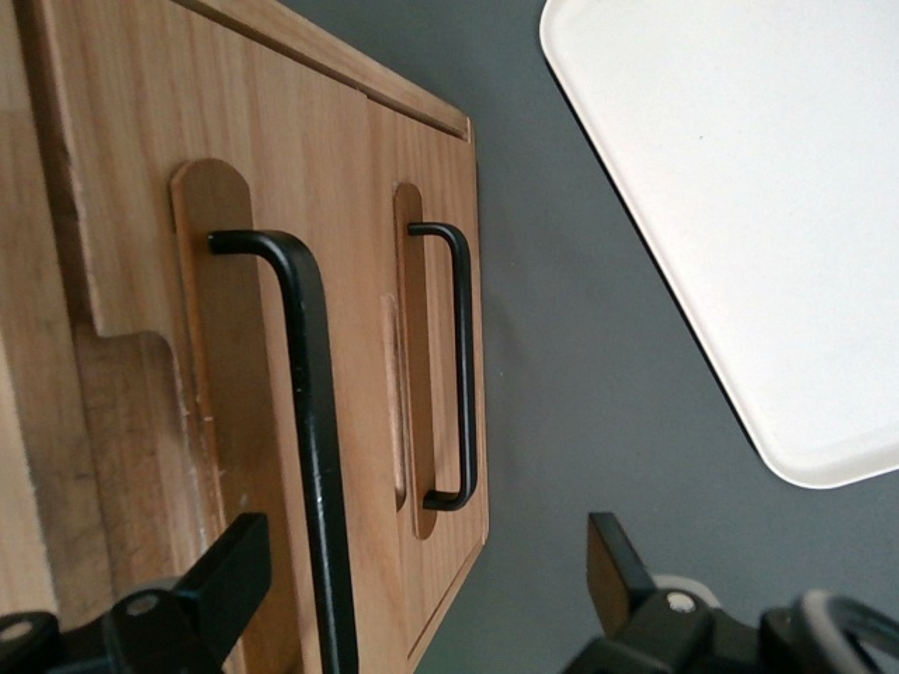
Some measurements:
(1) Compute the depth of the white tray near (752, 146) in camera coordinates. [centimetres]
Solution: 34 cm.
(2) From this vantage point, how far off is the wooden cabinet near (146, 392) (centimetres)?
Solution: 14 cm.
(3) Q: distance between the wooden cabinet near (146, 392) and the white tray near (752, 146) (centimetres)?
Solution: 37 cm.
